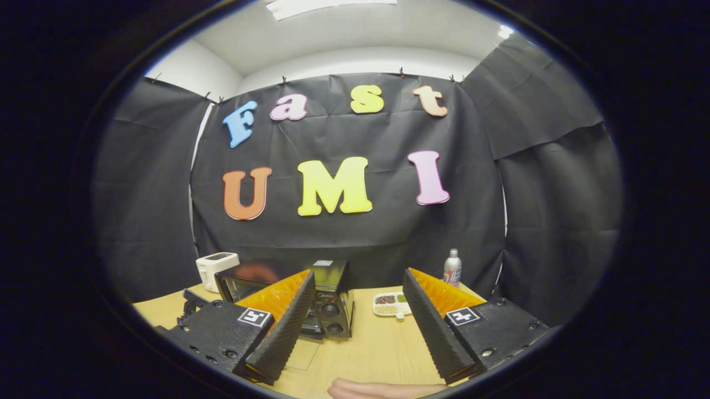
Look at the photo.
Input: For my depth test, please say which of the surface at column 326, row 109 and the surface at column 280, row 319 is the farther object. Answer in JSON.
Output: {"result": "surface at column 326, row 109"}
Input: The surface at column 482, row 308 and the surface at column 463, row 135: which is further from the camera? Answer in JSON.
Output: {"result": "surface at column 463, row 135"}
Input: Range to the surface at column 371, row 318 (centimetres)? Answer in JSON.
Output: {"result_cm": 42.1}
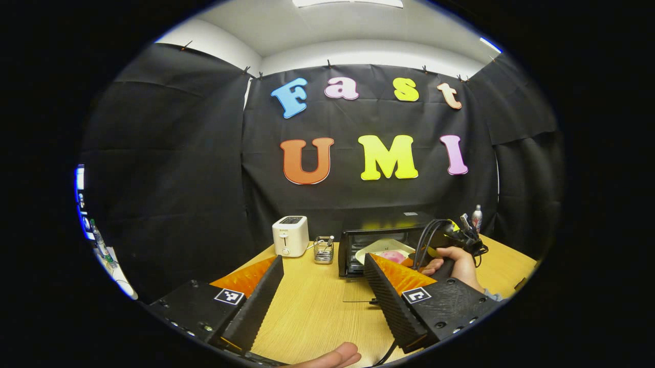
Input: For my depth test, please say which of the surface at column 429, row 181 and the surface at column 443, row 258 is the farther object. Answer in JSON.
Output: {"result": "surface at column 429, row 181"}
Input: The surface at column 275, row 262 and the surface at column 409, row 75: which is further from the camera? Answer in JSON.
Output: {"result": "surface at column 409, row 75"}
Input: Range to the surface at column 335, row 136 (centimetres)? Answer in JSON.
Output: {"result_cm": 87.4}
